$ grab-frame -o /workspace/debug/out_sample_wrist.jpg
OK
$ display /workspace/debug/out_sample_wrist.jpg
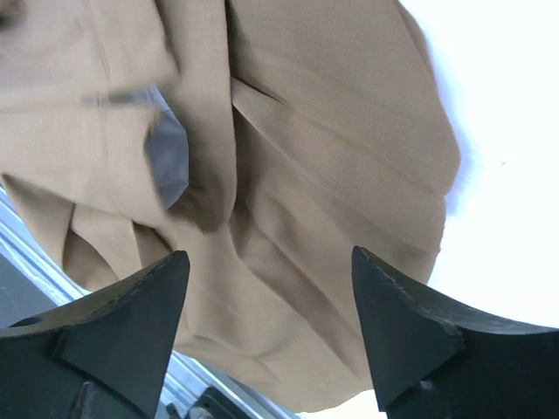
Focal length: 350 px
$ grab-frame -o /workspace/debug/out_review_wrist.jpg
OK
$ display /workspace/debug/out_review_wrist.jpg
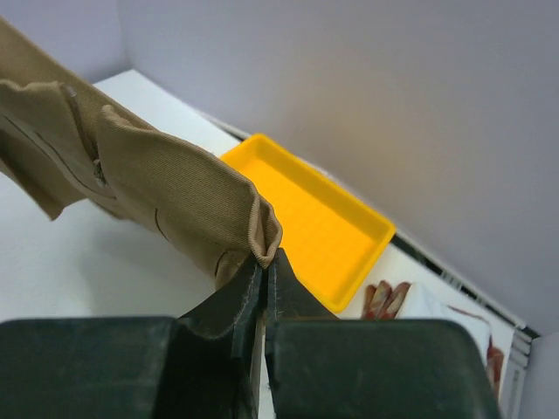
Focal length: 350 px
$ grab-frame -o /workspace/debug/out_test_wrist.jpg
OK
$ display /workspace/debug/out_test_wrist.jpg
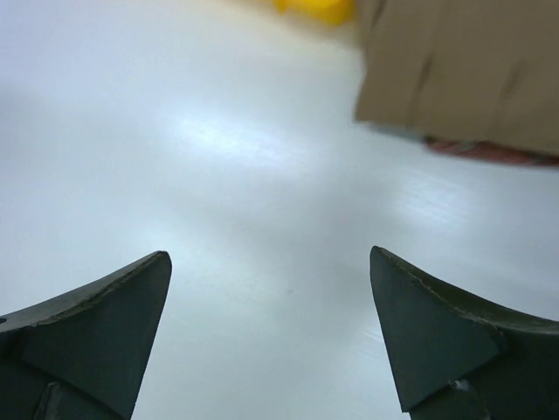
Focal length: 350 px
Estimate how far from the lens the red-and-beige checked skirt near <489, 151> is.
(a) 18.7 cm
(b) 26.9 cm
b
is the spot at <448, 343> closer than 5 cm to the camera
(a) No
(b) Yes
a
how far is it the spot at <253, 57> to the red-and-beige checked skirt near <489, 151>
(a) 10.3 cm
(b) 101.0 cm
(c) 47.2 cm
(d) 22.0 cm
d
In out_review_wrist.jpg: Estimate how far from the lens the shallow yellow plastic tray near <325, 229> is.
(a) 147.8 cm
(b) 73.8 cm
b
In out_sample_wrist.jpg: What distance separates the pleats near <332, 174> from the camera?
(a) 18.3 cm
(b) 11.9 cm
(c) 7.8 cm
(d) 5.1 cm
a
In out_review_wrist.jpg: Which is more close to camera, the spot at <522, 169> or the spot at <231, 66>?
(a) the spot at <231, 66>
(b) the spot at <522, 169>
b
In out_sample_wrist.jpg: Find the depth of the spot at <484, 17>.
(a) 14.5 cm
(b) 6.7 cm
a
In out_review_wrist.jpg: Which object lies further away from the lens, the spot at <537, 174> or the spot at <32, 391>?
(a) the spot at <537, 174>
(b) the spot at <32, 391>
a
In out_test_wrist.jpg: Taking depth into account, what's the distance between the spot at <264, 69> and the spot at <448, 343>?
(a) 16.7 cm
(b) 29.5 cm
b
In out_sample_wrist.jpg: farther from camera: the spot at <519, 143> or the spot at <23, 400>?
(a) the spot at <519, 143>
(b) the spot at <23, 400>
a
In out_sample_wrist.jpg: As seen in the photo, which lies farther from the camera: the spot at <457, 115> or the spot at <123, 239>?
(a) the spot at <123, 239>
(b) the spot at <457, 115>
a
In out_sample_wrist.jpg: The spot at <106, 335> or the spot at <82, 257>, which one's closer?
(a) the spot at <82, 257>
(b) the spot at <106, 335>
b
